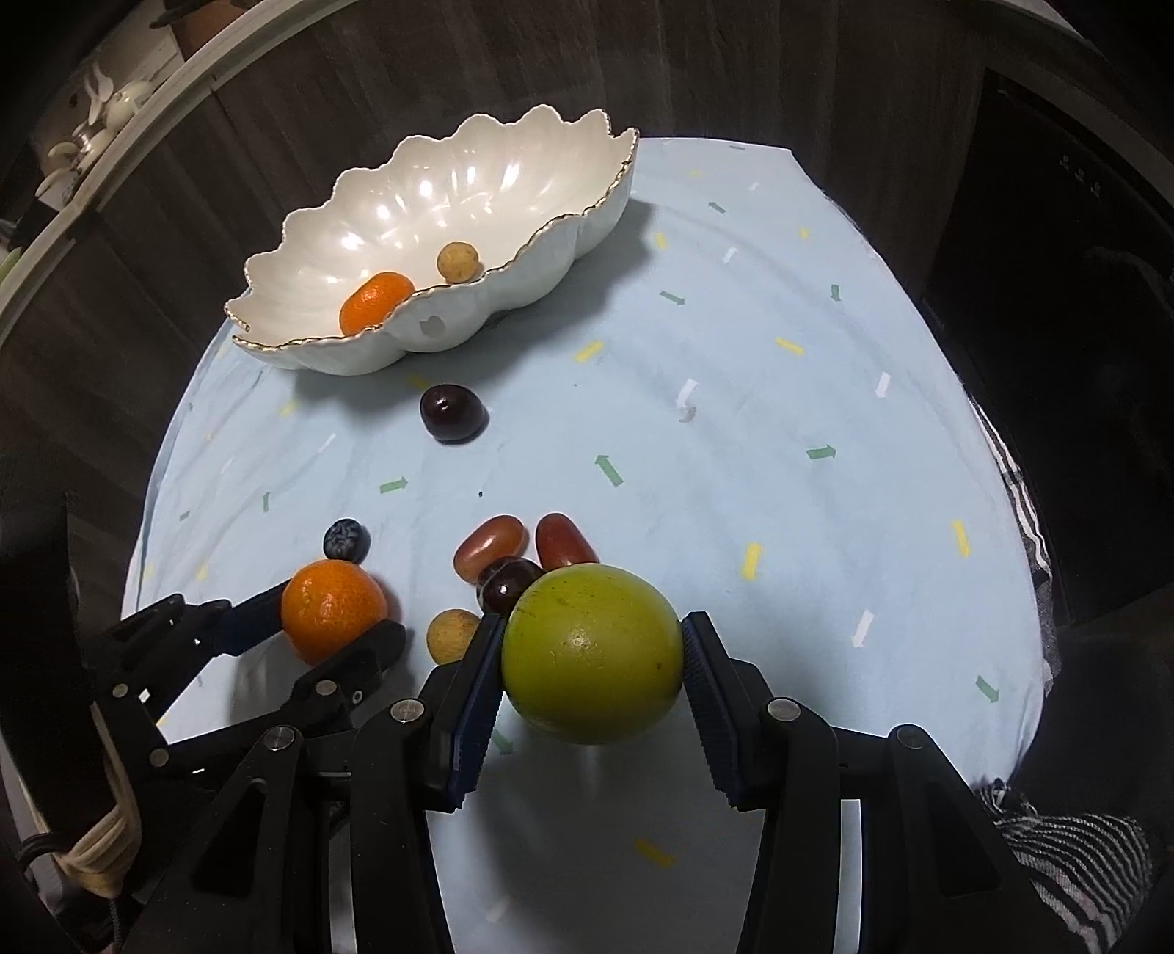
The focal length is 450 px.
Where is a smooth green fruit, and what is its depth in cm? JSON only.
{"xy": [593, 654], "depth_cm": 9.5}
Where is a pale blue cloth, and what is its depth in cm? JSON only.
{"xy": [544, 866], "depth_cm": 11.9}
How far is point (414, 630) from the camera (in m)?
0.166
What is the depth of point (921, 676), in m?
0.125
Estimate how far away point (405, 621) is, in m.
0.168
